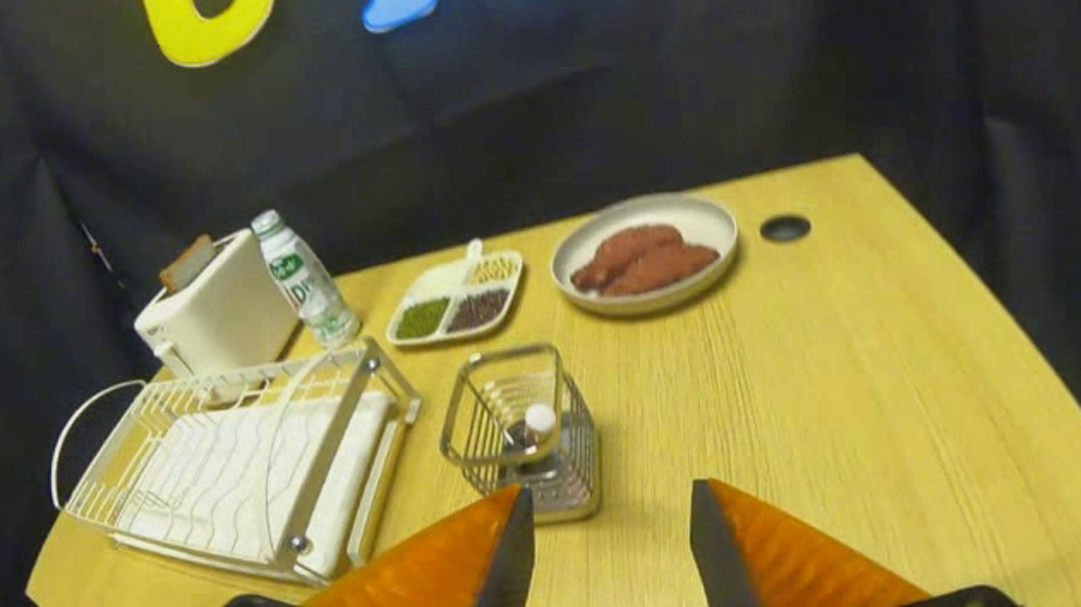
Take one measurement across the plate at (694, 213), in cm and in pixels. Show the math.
Real span ≈ 20.7 cm
Opposite edges: (556, 284), (736, 224)
Apparent span = √((736 - 556)² + (284 - 224)²) = 190 px
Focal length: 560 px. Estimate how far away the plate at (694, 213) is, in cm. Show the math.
Distance = focal length × real span / apparent span = 560 × 20.7 / 190 = 61.0 cm
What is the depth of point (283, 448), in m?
0.459
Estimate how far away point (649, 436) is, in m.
0.392
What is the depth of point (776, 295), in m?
0.495
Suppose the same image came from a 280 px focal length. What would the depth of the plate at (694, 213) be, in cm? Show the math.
Distance = focal length × real span / apparent span = 280 × 20.7 / 190 = 30.5 cm
